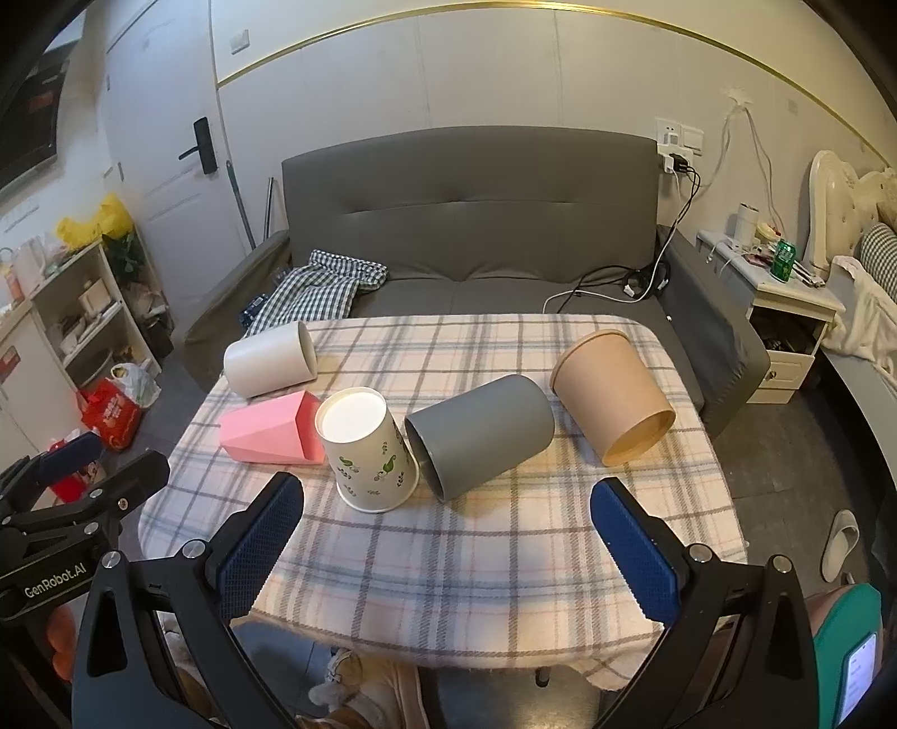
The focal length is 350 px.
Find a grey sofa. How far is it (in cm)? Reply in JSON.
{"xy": [471, 213], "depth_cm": 88.3}
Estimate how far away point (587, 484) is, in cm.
25.9
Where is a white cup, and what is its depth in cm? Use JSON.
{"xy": [269, 359], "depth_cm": 34.2}
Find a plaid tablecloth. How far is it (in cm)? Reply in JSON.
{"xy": [482, 539], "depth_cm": 23.5}
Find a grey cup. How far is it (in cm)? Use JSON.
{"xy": [482, 435], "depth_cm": 23.4}
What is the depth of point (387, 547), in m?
0.235
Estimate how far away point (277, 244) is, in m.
1.006
